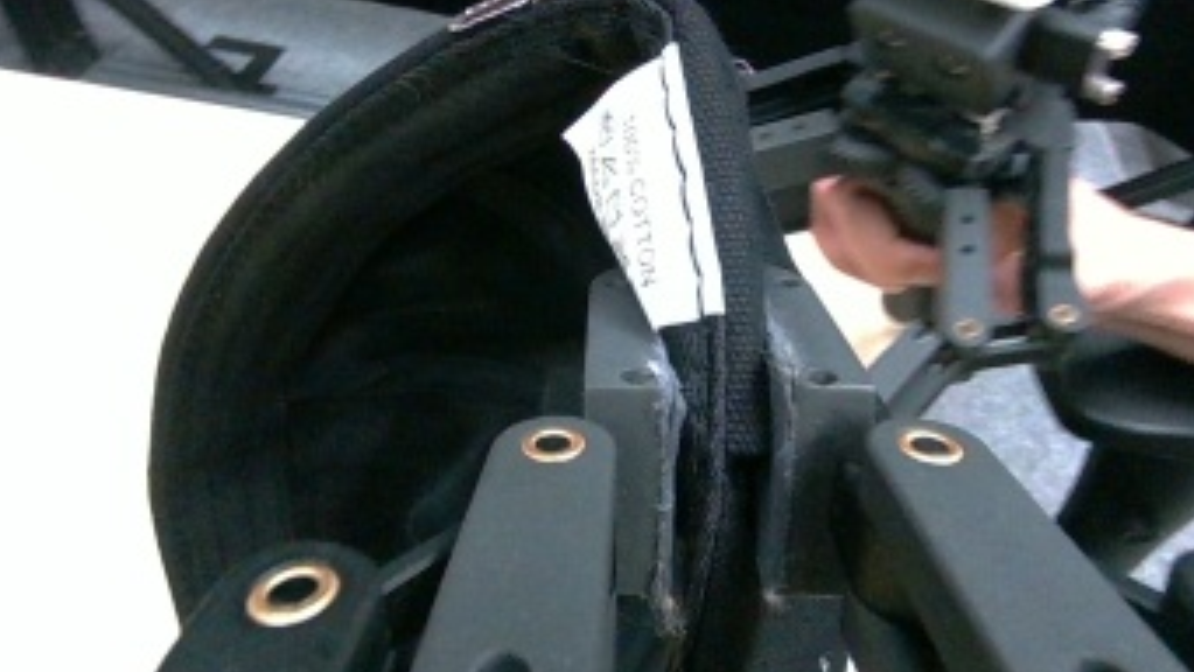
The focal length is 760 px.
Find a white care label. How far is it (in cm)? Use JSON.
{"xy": [635, 141], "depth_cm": 9.4}
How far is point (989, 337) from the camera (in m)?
0.183
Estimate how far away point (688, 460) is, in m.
0.087
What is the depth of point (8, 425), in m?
0.282
